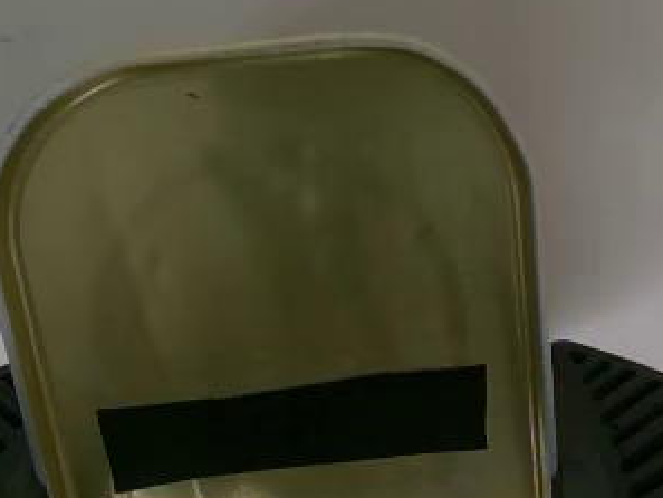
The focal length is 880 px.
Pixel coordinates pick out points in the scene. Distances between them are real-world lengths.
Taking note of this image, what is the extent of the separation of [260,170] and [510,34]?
6.5 centimetres

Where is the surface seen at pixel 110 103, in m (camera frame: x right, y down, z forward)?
(-0.022, -0.015, 0.091)

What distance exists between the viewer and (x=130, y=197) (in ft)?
0.302

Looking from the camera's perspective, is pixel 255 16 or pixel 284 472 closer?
pixel 284 472

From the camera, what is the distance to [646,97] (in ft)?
0.459

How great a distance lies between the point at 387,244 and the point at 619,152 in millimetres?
66

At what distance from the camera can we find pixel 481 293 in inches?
3.65

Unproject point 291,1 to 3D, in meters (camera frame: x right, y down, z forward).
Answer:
(-0.006, -0.038, 0.140)

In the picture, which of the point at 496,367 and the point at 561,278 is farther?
the point at 561,278

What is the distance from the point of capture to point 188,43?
0.142 metres

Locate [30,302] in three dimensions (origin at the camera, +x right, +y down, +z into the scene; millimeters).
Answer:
(-31, 6, 93)

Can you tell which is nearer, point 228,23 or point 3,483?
point 3,483

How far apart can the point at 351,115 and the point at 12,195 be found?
3.6cm

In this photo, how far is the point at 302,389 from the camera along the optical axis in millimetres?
94

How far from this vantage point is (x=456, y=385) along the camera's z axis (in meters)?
0.093

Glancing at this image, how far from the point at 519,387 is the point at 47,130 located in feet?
0.183

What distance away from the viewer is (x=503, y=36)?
0.457 ft

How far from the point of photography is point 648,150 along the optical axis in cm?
14.1

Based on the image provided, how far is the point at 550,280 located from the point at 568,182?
17 mm

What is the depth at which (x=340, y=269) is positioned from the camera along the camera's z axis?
0.093 m

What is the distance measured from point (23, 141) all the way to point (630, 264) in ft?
0.323
